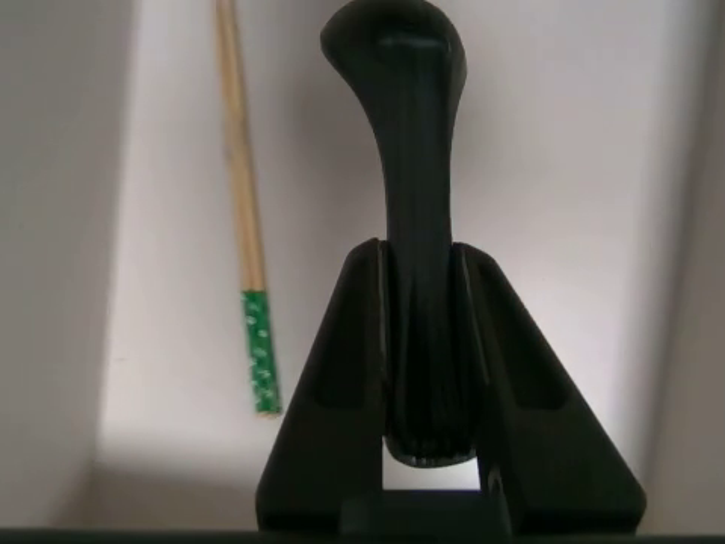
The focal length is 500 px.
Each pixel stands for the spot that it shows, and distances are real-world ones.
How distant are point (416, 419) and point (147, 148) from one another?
24.5 centimetres

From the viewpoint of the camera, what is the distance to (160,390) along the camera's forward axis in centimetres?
29.8

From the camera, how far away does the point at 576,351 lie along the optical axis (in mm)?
301

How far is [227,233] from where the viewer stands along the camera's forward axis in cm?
29.2

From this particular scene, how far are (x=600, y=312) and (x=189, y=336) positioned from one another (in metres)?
0.248

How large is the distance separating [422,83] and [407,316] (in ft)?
0.218

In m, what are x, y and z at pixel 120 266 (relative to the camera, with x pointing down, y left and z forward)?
(-0.003, 0.141, 0.293)

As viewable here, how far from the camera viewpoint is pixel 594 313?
11.71 inches

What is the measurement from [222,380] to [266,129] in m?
0.150

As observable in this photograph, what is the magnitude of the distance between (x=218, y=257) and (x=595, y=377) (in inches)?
9.47

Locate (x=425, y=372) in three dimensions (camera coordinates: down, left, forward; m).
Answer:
(0.023, -0.015, 0.114)

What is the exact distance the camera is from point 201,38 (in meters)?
0.283

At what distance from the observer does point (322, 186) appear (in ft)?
0.950

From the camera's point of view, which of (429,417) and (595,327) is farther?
(595,327)

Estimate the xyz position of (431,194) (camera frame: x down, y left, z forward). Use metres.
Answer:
(-0.020, -0.018, 0.129)

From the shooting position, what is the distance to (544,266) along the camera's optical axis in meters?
0.294

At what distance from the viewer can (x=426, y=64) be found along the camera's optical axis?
0.451 feet

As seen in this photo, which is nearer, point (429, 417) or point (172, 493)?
point (429, 417)

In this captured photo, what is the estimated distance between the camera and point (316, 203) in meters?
0.291

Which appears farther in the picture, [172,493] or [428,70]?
[172,493]

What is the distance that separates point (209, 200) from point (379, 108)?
0.181m
